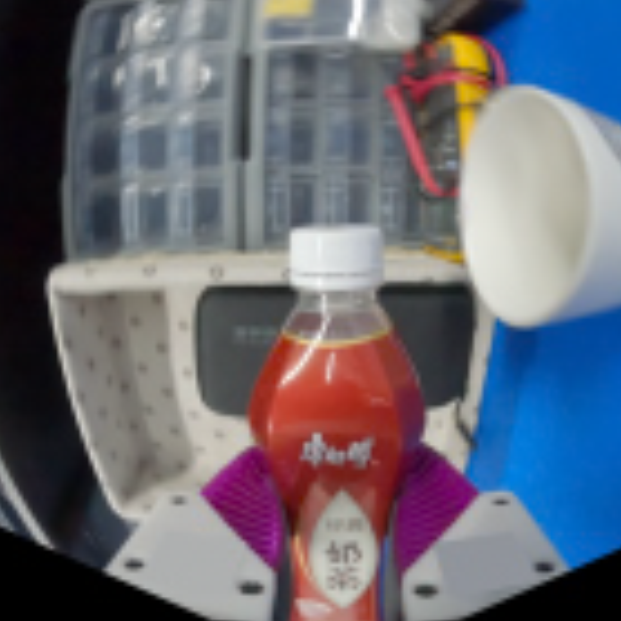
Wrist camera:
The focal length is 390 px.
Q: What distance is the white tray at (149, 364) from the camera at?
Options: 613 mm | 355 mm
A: 355 mm
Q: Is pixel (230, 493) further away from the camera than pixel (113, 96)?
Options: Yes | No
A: No
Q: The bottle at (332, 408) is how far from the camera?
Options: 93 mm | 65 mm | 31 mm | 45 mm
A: 93 mm
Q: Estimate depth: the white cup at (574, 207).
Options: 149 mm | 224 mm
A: 149 mm
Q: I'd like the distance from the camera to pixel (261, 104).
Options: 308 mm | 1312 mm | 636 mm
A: 308 mm
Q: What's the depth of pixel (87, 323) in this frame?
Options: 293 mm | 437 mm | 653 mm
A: 293 mm
